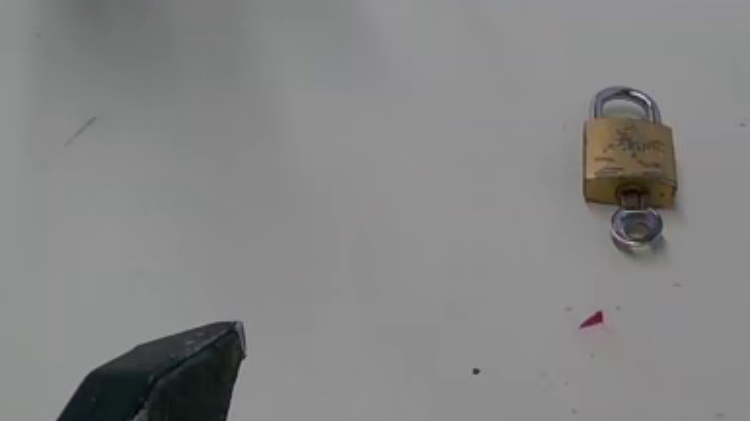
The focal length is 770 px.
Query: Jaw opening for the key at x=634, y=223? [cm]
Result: ~1.2 centimetres
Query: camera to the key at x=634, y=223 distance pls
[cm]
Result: ~20.2 centimetres
